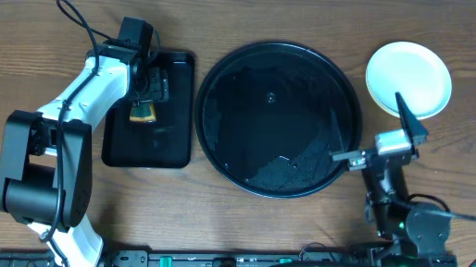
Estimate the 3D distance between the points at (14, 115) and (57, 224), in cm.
13.5
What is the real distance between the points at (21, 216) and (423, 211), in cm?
49.2
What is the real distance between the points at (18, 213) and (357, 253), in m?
0.53
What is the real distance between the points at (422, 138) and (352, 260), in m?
0.24
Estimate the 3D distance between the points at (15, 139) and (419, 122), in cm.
54.1
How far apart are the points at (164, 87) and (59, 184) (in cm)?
41.3
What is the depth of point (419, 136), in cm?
60.9
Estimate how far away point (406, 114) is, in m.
0.62
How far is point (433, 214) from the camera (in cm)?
52.6
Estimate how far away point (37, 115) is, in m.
0.49
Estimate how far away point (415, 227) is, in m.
0.52
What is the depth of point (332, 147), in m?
0.63
